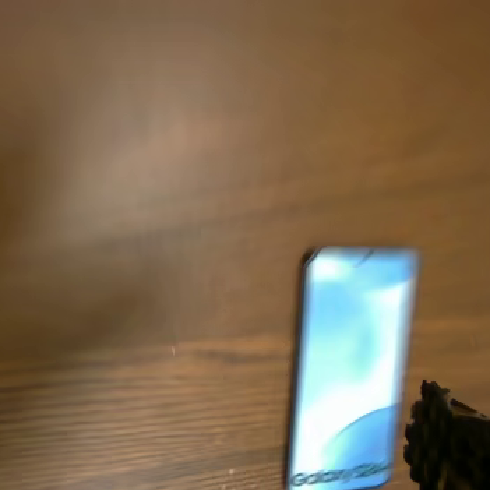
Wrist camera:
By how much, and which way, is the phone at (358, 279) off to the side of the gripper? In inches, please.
Probably 3.8 in right.
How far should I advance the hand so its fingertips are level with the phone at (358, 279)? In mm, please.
The phone at (358, 279) is 173 mm ahead.
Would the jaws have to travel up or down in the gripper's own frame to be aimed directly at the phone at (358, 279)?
It's down in the gripper's frame.
